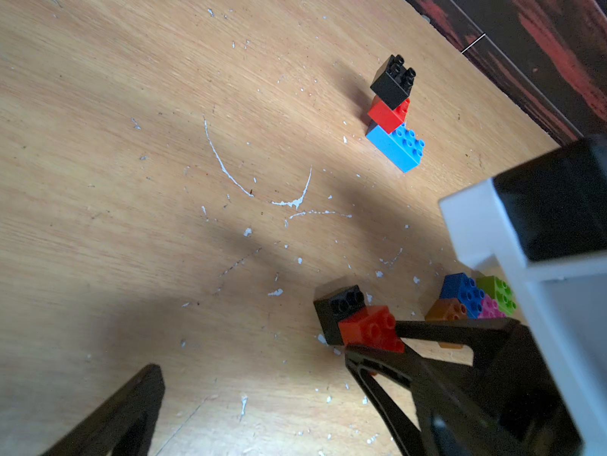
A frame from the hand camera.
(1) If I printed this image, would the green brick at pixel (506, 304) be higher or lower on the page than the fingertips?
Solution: In the image, the green brick at pixel (506, 304) appears higher than the fingertips.
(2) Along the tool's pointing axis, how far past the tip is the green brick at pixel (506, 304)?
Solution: 15.3 centimeters in the pointing direction.
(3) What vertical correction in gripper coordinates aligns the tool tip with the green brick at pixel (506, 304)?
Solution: Shift 10.6 centimeters down.
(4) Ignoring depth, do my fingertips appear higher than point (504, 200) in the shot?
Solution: No.
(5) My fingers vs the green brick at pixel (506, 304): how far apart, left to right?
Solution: Something like 24.8 centimeters to the right.
